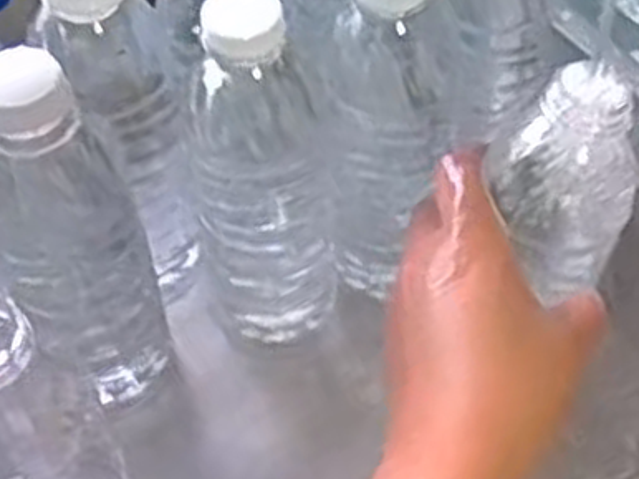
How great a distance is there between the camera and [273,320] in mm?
606

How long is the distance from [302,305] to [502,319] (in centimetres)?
20.6

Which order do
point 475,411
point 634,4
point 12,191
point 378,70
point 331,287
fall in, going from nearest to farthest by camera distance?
point 475,411, point 12,191, point 378,70, point 331,287, point 634,4

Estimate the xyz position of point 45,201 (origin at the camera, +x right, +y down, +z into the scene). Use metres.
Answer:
(-0.115, -0.016, 0.514)

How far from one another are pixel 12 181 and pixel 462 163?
186mm

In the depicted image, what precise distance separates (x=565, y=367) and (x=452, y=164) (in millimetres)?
89

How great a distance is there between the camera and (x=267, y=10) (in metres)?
0.455

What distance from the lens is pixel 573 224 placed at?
438mm

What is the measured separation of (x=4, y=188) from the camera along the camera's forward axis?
50.2cm

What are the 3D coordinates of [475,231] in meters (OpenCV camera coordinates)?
(0.057, -0.003, 0.439)

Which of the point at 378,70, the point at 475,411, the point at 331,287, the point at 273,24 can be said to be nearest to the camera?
the point at 475,411

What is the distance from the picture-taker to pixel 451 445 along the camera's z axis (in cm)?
39.3

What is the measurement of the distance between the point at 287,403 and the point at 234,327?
4.7 centimetres

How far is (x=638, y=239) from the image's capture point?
656 millimetres

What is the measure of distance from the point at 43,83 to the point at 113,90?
2.91 inches

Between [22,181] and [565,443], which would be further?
[565,443]

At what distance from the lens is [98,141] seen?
515mm

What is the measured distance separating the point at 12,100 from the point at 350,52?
17.6 centimetres

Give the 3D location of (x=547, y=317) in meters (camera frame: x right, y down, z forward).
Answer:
(0.082, 0.028, 0.435)

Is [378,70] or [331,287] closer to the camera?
[378,70]

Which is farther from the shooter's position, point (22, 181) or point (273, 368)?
point (273, 368)

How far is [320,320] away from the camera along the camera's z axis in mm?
612

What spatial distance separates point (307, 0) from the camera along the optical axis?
0.542 metres
